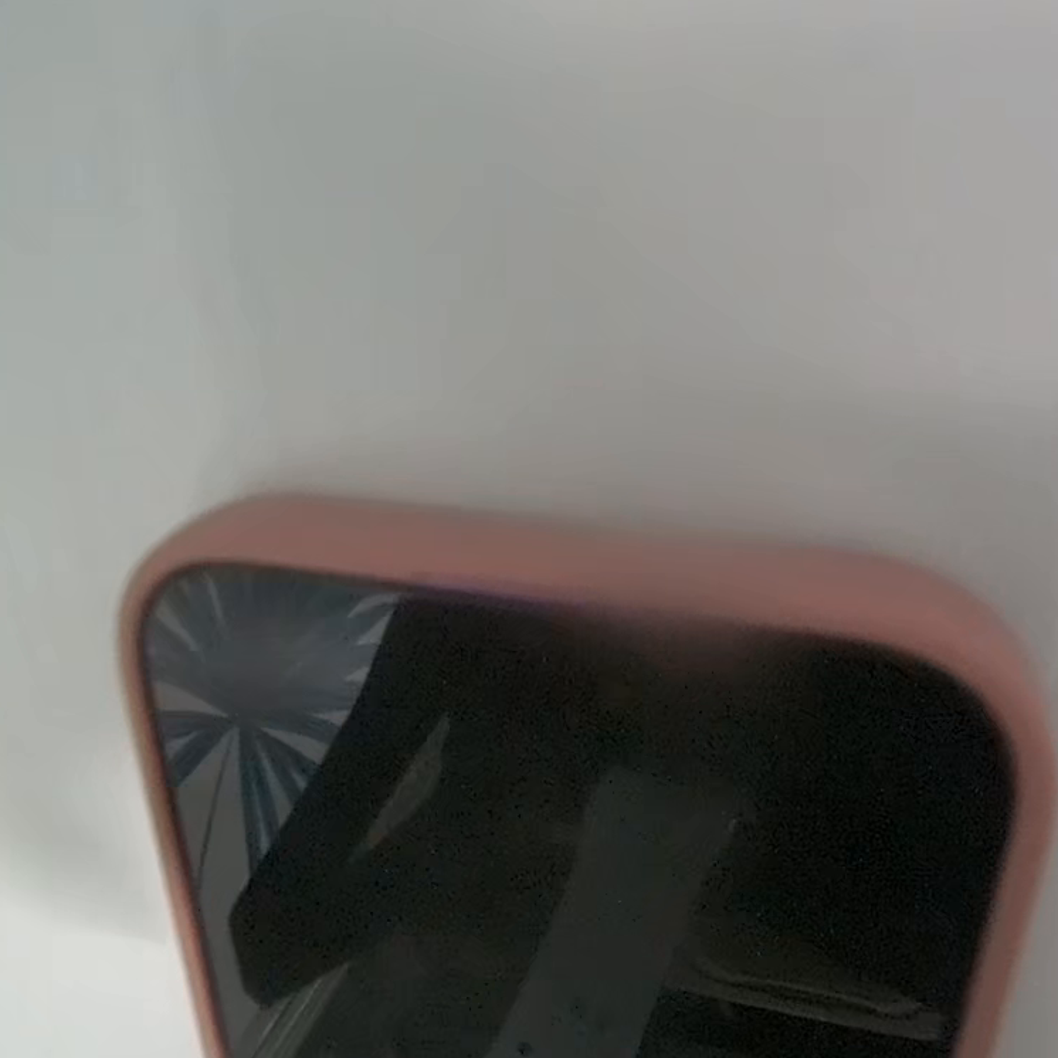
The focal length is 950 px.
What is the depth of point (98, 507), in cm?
9.0
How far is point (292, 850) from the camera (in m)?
0.088
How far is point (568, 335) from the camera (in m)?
0.071
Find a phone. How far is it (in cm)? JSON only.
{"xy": [606, 813], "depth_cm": 7.6}
